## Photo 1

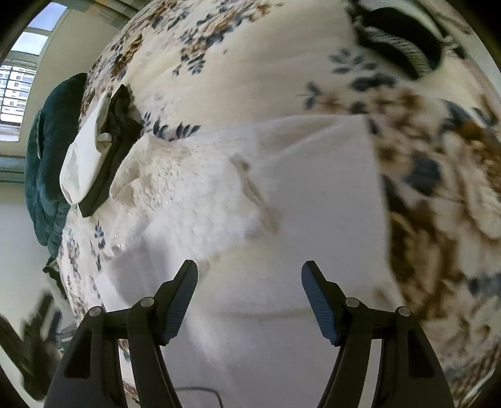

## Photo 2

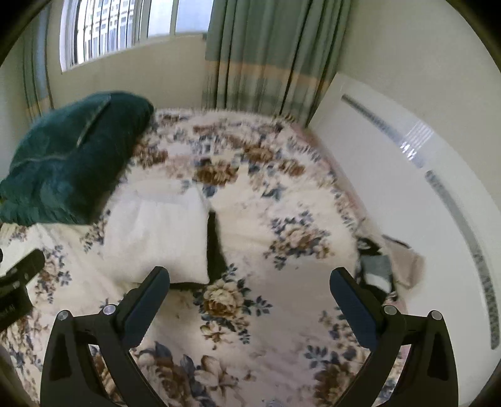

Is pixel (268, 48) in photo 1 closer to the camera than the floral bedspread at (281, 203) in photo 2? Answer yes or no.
Yes.
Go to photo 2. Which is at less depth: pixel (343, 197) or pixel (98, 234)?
Pixel (98, 234).
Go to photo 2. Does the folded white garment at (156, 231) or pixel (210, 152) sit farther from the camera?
Pixel (210, 152).
